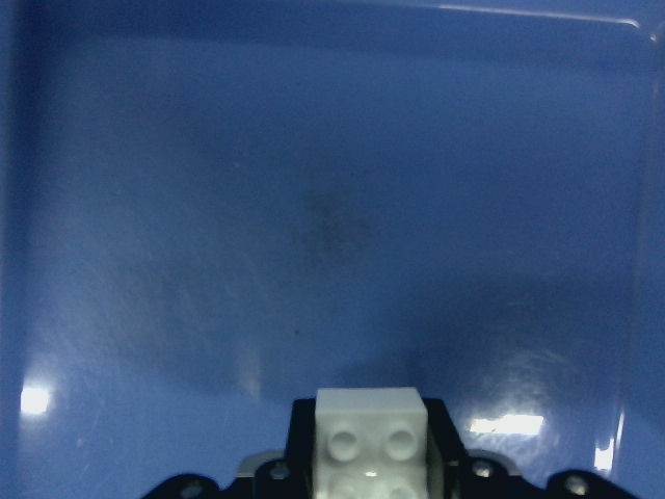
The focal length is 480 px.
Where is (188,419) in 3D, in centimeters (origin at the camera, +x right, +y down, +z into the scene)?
(-5.2, 5.9, 17.0)

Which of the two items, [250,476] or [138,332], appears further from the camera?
[138,332]

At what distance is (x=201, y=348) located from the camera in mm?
168

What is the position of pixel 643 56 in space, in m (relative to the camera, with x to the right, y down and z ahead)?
(0.103, -0.065, 0.161)

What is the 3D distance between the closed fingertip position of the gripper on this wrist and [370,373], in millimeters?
17

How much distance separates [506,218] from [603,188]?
0.111ft

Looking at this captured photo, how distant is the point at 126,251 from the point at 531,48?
0.15 meters

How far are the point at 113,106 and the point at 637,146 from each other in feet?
0.58

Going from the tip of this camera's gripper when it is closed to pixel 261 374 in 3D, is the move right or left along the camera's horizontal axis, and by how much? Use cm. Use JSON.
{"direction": "left", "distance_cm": 3.8}

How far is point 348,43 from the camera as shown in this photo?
163 millimetres

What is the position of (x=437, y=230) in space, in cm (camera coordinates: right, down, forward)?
(3.5, -0.7, 16.5)

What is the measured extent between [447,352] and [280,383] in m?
0.06

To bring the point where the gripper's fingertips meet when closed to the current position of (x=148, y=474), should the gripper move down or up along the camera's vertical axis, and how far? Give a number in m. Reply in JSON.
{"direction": "down", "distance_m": 0.022}

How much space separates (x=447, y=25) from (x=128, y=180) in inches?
4.74

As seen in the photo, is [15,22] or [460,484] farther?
[15,22]

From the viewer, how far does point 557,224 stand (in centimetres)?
16.4

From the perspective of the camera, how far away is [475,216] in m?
0.16

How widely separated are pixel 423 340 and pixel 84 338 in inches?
4.66

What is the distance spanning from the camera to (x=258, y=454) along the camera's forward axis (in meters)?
0.12

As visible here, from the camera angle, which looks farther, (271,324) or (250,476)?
(271,324)

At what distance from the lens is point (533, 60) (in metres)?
0.16

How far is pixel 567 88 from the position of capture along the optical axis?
162 millimetres

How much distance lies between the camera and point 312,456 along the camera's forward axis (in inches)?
5.16

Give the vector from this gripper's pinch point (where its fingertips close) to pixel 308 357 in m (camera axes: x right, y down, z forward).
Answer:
(-0.022, -0.021, 0.008)

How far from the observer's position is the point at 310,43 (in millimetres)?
163
